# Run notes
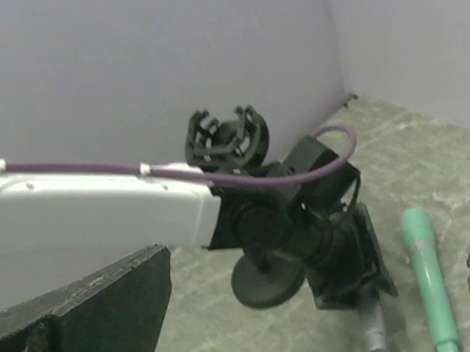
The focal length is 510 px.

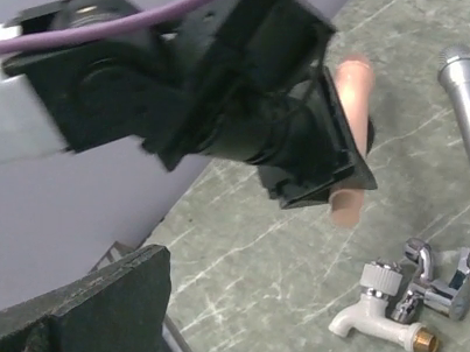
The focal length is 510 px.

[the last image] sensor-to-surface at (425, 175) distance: 51.9 centimeters
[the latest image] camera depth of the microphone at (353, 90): 50.0 centimeters
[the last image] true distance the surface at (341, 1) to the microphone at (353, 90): 37.7 centimeters
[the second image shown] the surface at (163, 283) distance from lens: 15.0 centimeters
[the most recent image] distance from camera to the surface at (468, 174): 48.7 centimeters
